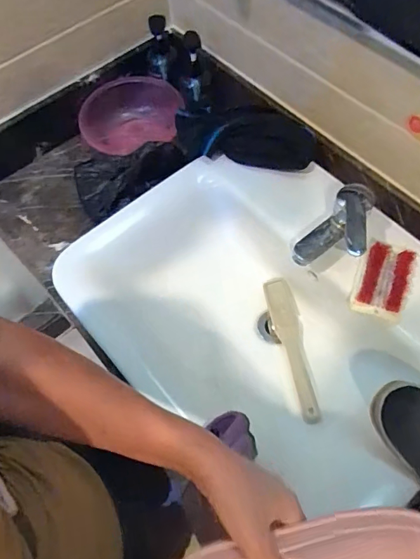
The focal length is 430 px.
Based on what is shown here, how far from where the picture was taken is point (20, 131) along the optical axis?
747 millimetres

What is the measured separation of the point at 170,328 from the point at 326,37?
0.432 meters

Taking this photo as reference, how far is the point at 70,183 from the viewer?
771 millimetres

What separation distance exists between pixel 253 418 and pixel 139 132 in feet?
1.814

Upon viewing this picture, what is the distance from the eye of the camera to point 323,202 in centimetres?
64.2

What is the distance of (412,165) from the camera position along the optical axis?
23.86 inches

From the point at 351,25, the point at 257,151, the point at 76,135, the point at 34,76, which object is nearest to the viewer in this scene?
the point at 351,25

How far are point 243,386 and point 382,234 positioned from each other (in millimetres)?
278

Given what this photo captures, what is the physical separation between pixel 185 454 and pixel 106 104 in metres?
0.652

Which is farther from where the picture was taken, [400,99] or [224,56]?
[224,56]

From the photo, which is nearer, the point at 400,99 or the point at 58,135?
the point at 400,99

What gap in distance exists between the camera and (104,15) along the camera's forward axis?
703mm

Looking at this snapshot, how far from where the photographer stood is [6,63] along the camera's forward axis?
68.0cm

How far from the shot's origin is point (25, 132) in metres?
0.752

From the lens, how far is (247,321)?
26.02 inches

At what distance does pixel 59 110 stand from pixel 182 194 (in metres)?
0.294

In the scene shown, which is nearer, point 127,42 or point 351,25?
point 351,25

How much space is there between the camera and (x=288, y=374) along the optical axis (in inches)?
24.57

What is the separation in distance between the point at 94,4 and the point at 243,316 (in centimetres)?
54.5

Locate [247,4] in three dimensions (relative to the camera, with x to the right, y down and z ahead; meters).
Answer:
(0.055, -0.405, 0.640)

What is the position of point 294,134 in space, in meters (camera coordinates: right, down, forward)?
(0.123, -0.210, 0.630)

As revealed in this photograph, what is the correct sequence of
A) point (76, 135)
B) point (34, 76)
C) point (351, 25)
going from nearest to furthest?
1. point (351, 25)
2. point (34, 76)
3. point (76, 135)

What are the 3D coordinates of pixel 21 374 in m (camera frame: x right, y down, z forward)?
(-0.144, 0.073, 0.333)
